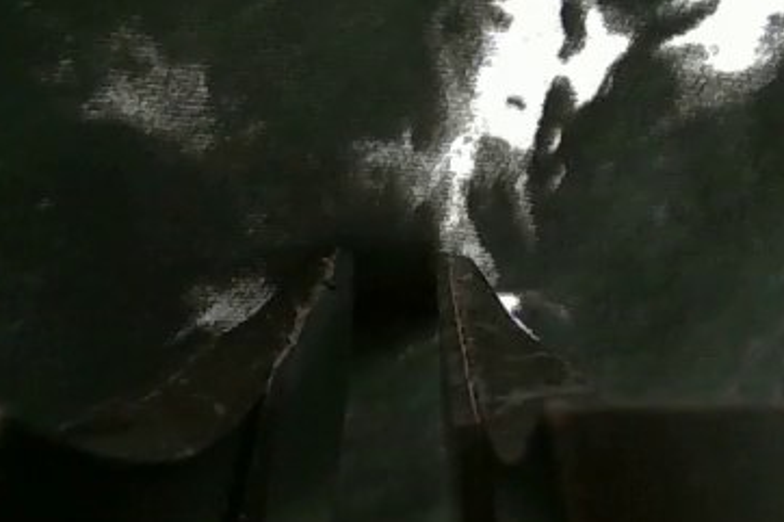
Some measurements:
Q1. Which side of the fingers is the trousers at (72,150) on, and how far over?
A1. From here, 0.050 m left.

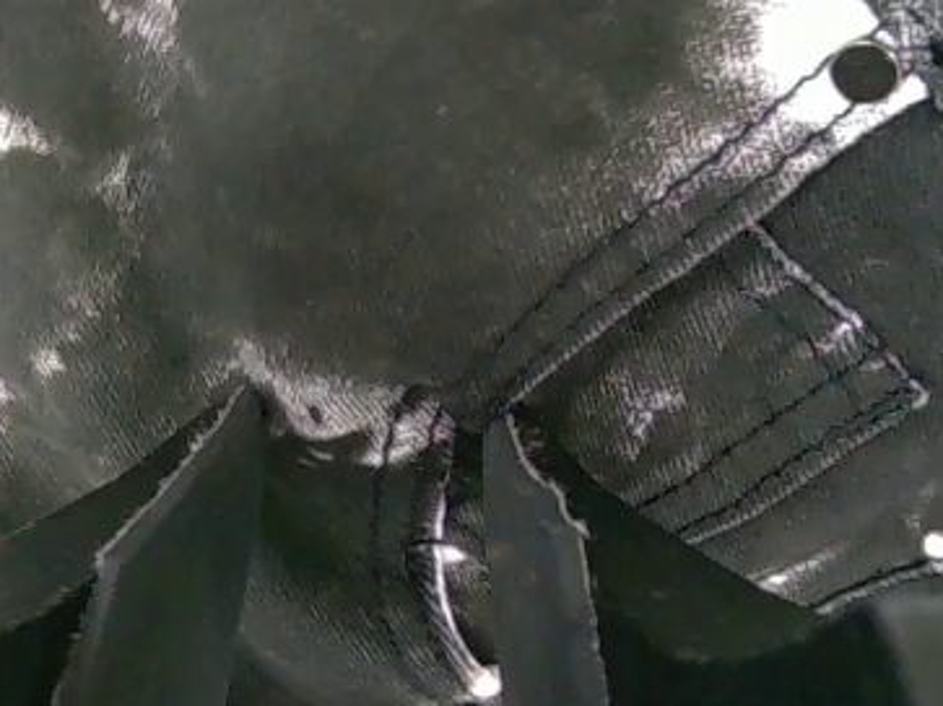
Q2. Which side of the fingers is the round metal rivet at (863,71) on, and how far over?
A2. From here, 0.058 m right.

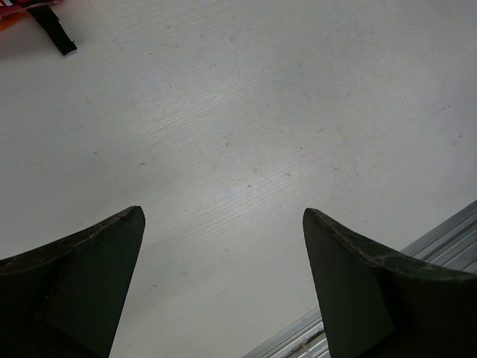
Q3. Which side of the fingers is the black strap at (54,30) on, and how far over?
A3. From here, 0.160 m left.

